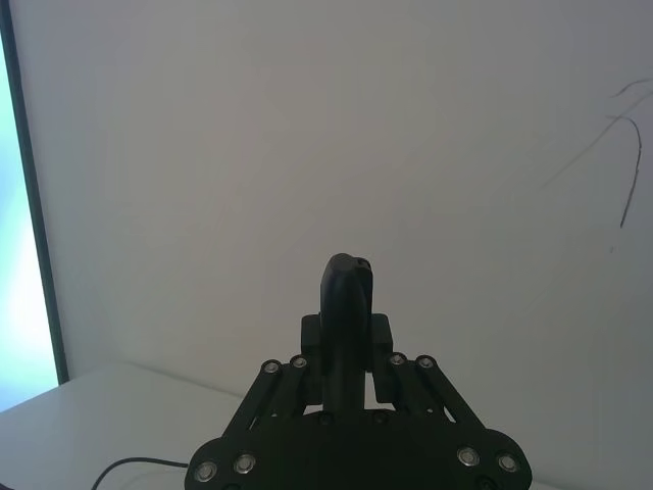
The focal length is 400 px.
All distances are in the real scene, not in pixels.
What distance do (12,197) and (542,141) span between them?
3.224 ft

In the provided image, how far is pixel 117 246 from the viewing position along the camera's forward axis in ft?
2.417

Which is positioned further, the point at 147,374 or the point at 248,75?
the point at 147,374

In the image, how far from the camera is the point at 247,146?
0.558 meters

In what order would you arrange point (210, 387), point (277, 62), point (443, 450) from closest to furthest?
1. point (443, 450)
2. point (277, 62)
3. point (210, 387)

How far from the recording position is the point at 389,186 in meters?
0.481

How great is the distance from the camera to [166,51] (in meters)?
0.584

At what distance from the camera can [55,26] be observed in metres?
0.681

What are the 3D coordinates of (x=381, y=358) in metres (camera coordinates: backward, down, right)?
(-0.155, 0.044, 0.020)

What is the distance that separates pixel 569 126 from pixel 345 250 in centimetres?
28.1

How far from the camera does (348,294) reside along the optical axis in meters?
0.154

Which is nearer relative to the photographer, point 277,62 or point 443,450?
point 443,450

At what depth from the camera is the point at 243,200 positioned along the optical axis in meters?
0.581

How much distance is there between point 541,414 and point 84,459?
586mm

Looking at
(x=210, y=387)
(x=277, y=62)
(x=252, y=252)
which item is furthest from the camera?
(x=210, y=387)

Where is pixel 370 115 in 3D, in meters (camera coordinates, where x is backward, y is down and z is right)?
(-0.471, -0.152, 0.050)

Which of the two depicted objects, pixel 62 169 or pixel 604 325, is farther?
pixel 62 169

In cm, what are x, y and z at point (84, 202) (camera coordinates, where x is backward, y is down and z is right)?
(-75.5, -8.0, -46.4)

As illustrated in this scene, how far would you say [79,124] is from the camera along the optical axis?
709 millimetres

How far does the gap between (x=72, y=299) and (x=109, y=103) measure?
1.442ft

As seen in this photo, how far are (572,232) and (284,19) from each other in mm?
412

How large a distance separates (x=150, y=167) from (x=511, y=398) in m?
0.622

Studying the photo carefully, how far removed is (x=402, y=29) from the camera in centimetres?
43.4
